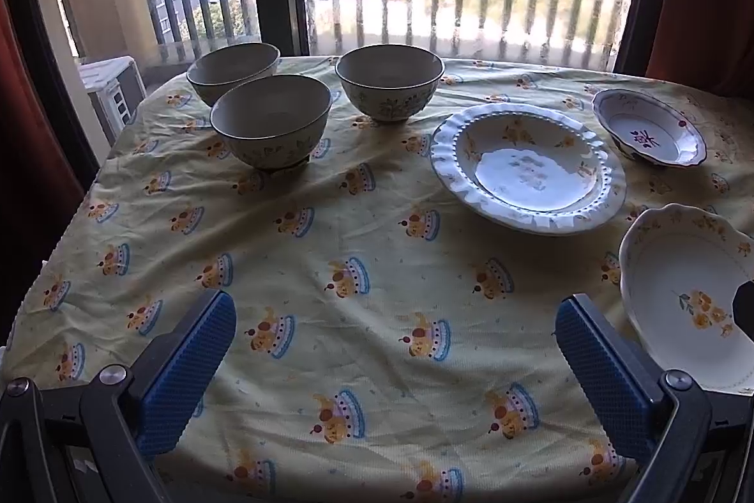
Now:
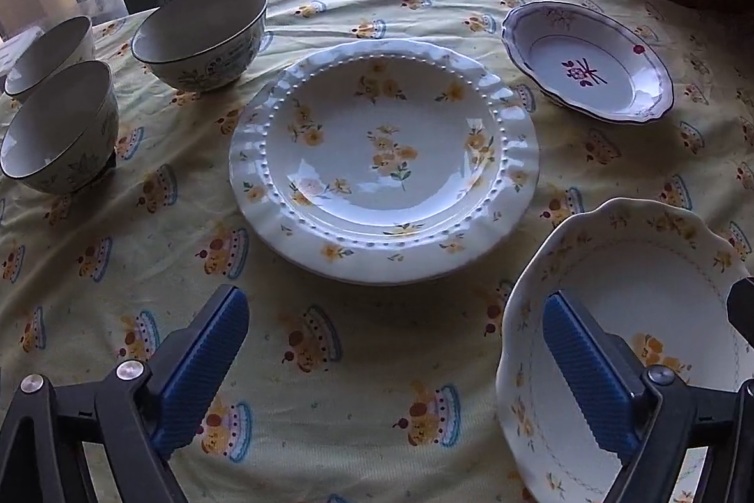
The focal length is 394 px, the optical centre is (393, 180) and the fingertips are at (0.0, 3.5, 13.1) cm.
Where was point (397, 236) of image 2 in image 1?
[549, 213]
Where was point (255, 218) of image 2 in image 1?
[461, 193]
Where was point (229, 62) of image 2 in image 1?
[418, 100]
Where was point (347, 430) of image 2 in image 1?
[521, 337]
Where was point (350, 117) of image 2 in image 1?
[500, 151]
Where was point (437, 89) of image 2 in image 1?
[556, 139]
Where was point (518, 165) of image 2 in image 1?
[614, 182]
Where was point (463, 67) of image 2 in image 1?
[573, 126]
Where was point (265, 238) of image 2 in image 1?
[471, 205]
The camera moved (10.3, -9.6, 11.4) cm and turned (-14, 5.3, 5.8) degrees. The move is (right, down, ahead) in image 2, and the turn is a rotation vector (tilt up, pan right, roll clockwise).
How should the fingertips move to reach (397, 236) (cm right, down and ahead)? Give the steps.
Match in image 1: (549, 213)
Lens distortion: small
With the camera's turn undone = (549, 213) rotated by (14, -5.3, -5.8) degrees = (508, 103)
Disparity in y = 103 - 236 = -133 px
Pixels from centre = 103 - 180 = -77 px
Depth = (focal length * move down - pixels from centre * move ahead) / disparity = (394 * (-9.6) - (-77) * 11.4) / (-133) = (-3782.4 - (-877.8)) / (-133) = -2904.6 / (-133) = 21.8 cm
Right of the camera = (x - centre x) * depth / focal length = (397 - 393) * 21.8 / 394 = 0.2 cm
Down from the camera = (y - centre y) * depth / focal length = (236 - 180) * 21.8 / 394 = 3.1 cm
Offset = (right, down, depth) - fingertips = (0.2, 3.1, 21.8) - (0.0, 3.5, 13.1) = (0.2, -0.4, 8.7) cm
If I closed now, would that point be between the fingertips? no
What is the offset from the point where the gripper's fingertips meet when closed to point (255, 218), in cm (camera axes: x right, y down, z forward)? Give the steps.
Match in image 1: (461, 193)
Lens distortion: small
With the camera's turn undone = (461, 193) rotated by (14, -5.3, -5.8) degrees = (421, 91)
Disparity in x = 421 - 255 = 166 px
Pixels from centre = 421 - 393 = 28 px
Depth = (focal length * move right - pixels from centre * move ahead) / disparity = (394 * 10.3 - 28 * 11.4) / 166 = (4058.2 - 319.2) / 166 = 3739 / 166 = 22.5 cm
Right of the camera ≈ -8.3 cm
Down from the camera ≈ 2.3 cm
Offset = (right, down, depth) - fingertips = (-8.3, 2.3, 22.5) - (0.0, 3.5, 13.1) = (-8.3, -1.2, 9.4) cm
If I closed now, would that point be between the fingertips? no
